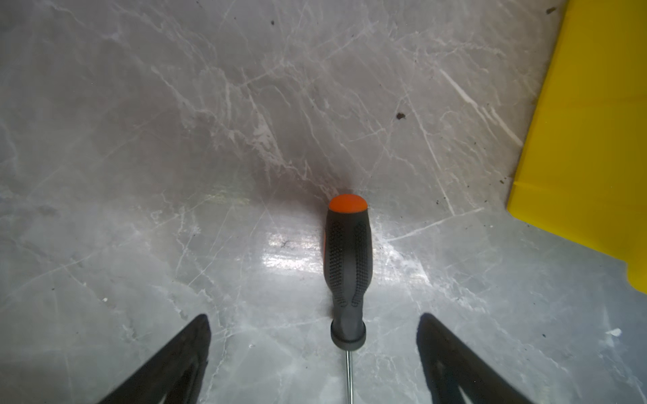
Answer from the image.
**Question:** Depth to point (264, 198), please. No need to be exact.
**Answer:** 0.15 m

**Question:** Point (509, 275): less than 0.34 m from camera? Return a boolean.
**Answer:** true

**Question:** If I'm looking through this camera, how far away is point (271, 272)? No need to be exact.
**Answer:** 0.16 m

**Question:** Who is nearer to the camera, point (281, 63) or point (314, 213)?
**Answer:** point (281, 63)

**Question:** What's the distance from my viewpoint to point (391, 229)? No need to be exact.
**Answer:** 0.16 m

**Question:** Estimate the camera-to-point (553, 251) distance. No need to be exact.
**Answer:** 0.17 m

